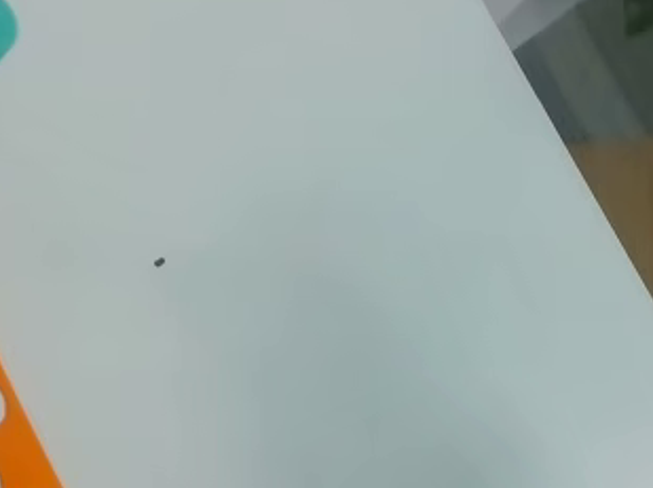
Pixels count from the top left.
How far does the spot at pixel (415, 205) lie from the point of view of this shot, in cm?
61 cm
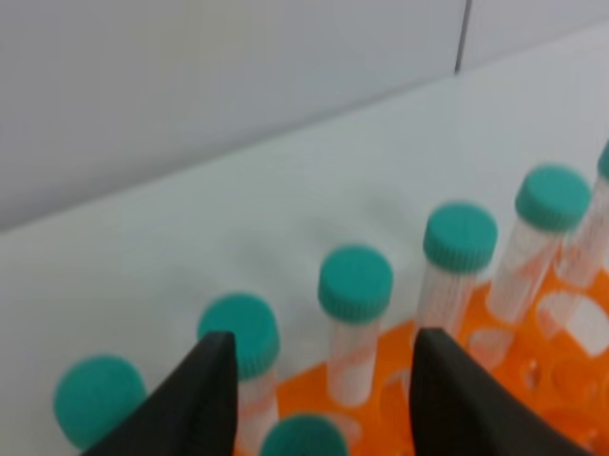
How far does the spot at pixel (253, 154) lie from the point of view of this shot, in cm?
36 cm
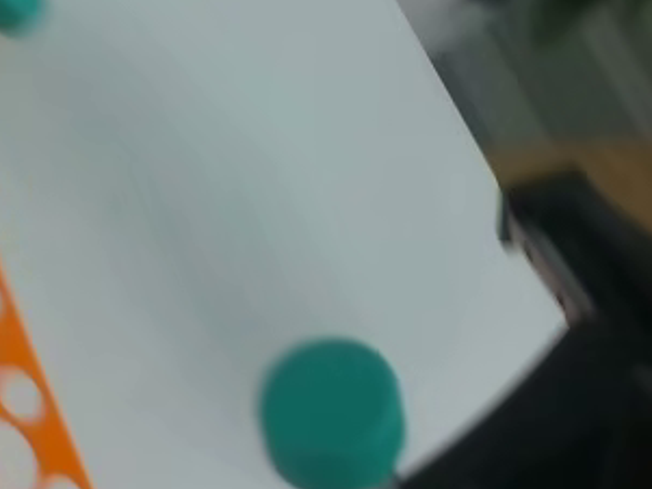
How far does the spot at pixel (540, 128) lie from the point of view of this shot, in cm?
273 cm
